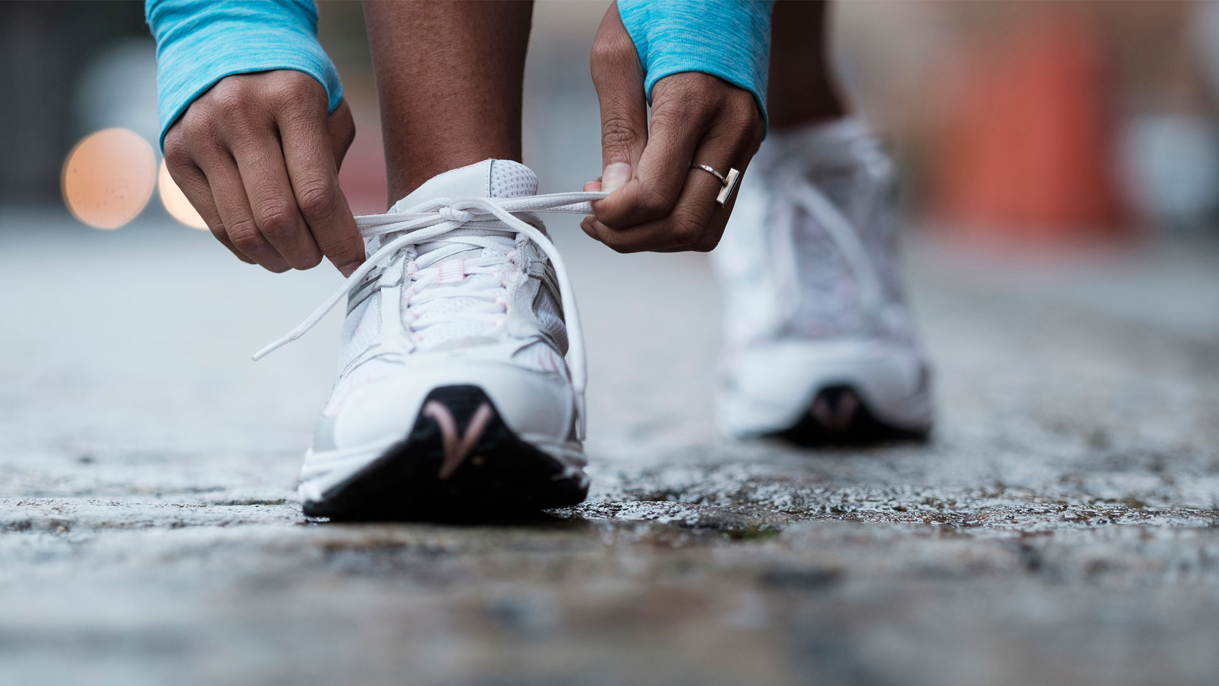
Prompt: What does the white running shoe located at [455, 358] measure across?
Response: roughly 10.0 centimeters

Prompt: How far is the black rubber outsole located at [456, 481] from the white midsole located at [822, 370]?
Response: roughly 30.8 centimeters

